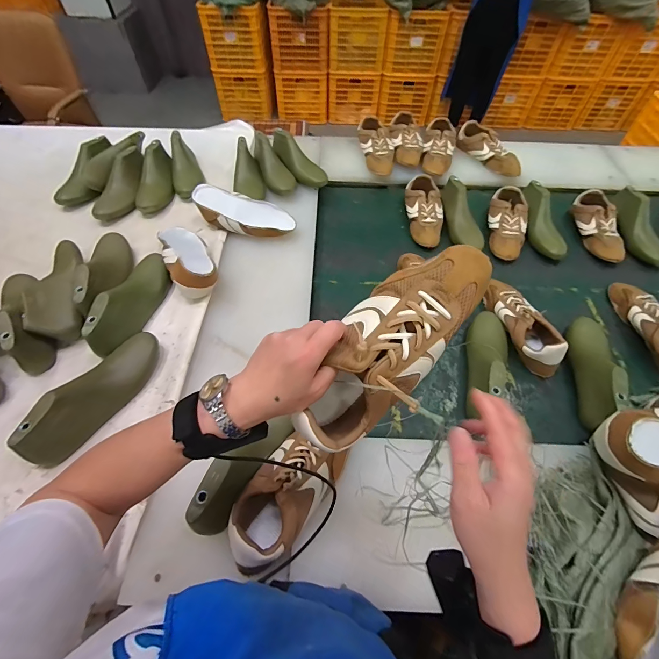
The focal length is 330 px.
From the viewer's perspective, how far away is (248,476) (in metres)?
0.519

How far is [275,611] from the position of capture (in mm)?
255

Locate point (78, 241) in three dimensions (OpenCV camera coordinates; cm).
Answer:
(-64.8, -22.8, 86.1)

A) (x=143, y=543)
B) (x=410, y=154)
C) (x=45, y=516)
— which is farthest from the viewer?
(x=410, y=154)

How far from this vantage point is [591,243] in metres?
0.957

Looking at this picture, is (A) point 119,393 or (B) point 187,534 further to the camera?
(A) point 119,393

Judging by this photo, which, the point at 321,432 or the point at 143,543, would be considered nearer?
the point at 321,432

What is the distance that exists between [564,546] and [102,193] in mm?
1268

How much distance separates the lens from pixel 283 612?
10.27 inches

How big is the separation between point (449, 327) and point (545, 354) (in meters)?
0.487

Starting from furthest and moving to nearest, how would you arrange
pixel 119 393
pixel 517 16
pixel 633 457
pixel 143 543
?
pixel 517 16 → pixel 119 393 → pixel 143 543 → pixel 633 457

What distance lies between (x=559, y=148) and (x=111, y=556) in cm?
172.3

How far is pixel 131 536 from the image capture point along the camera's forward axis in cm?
51.8

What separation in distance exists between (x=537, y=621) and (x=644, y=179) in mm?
1441

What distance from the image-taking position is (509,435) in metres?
0.263

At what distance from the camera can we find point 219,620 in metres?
0.218

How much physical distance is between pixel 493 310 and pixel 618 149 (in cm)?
97.7

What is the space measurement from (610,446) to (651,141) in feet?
6.297

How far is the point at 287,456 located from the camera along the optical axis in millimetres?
540

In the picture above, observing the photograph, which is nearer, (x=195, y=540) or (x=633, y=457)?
(x=633, y=457)

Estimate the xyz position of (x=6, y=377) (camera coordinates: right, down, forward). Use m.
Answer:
(-0.625, 0.092, 0.647)

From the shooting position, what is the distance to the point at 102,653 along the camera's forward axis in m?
0.184

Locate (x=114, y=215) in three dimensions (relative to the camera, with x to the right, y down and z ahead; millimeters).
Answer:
(-596, -317, 927)
